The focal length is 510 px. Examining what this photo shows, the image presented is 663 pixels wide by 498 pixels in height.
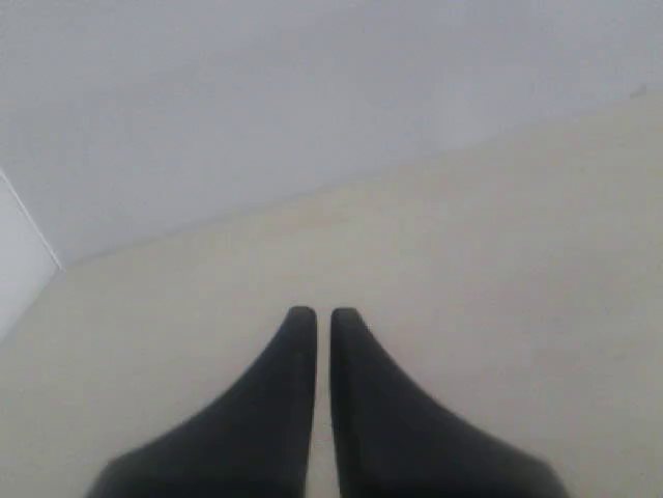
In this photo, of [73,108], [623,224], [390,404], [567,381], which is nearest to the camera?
[390,404]

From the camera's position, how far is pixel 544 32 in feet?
1.65

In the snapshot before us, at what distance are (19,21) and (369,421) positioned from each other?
1.806 ft

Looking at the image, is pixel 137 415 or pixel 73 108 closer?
pixel 137 415

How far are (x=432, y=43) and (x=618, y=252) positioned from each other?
0.26m

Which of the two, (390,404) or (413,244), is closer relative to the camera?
(390,404)

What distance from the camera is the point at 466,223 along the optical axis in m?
0.46

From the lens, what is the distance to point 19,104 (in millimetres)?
519

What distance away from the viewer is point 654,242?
374 mm

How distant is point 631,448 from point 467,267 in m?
0.17

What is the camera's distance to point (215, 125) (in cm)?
53.6

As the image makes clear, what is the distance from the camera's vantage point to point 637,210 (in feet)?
1.34

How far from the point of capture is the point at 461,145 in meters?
0.57

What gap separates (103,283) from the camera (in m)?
0.56

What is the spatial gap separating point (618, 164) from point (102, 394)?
48.7 centimetres

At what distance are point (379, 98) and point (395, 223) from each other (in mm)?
136

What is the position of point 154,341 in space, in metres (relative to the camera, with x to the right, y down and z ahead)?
(-0.151, 0.100, 0.445)

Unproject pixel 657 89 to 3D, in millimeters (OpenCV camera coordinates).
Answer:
(345, -143, 542)

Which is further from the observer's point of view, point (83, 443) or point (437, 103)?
point (437, 103)

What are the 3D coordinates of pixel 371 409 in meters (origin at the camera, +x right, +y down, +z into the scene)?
(0.006, 0.026, 0.073)

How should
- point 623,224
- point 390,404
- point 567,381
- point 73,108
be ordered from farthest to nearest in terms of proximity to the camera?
point 73,108 → point 623,224 → point 567,381 → point 390,404

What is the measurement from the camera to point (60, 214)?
585 millimetres

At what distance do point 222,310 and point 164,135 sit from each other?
0.21m
